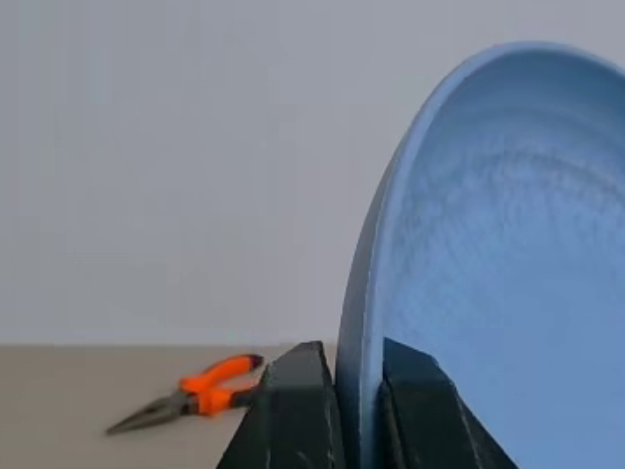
From where this photo was taken, how far away is the spot at (359, 392)? Use a full sentence. Answer: The spot at (359, 392) is at a depth of 7.8 cm.
From where this photo was taken, how far away is the spot at (334, 411)? Use a full sentence. Answer: The spot at (334, 411) is at a depth of 7.2 cm.
From where this photo was taken, how far away is the spot at (506, 394)? Use a full sentence. Answer: The spot at (506, 394) is at a depth of 13.9 cm.
